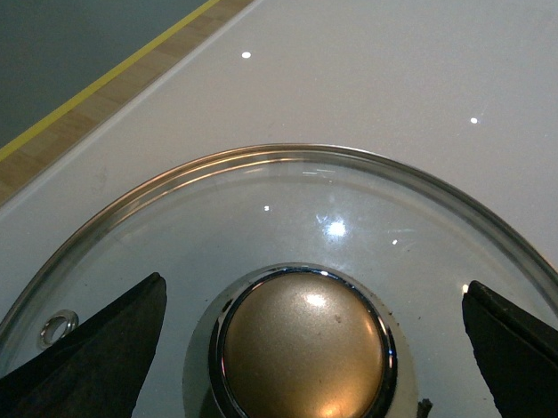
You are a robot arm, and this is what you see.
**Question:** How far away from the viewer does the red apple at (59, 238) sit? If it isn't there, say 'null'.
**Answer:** null

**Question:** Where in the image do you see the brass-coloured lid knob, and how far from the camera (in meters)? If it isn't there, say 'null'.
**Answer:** (303, 352), 0.077 m

